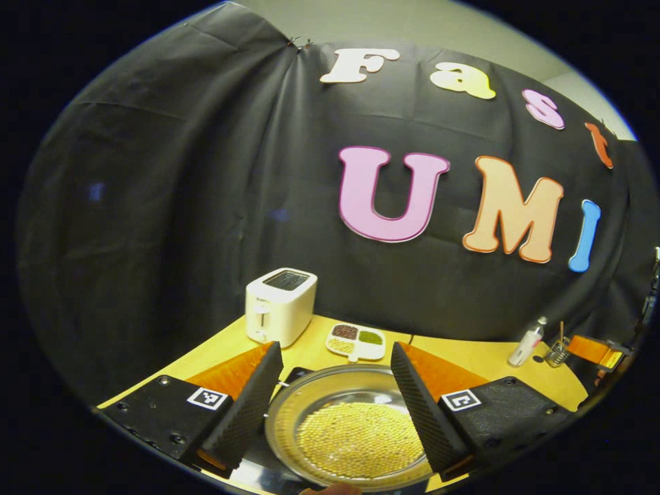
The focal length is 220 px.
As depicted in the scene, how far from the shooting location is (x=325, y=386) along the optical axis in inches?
9.81

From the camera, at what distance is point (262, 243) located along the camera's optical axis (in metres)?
0.671

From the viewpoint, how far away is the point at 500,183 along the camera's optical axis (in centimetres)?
44.3

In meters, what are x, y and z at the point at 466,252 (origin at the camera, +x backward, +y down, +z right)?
(-0.522, 0.014, 0.375)

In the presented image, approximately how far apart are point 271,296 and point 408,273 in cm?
37.7

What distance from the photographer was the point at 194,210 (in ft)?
1.746

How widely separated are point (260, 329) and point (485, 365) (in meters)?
0.615

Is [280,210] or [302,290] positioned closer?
[302,290]

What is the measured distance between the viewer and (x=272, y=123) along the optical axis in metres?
0.616

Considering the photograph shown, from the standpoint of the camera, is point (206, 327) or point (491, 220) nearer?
point (491, 220)

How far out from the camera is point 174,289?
0.505 metres

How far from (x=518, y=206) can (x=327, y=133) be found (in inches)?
23.99

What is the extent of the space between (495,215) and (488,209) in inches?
1.12

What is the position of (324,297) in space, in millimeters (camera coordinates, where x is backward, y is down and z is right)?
(-682, 180, -19)

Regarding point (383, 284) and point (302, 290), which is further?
point (383, 284)

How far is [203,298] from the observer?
60.4 centimetres

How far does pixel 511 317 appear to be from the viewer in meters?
0.500

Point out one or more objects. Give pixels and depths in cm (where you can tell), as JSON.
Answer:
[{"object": "toaster", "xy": [280, 305], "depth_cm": 42.8}, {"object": "pot", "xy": [351, 433]}]
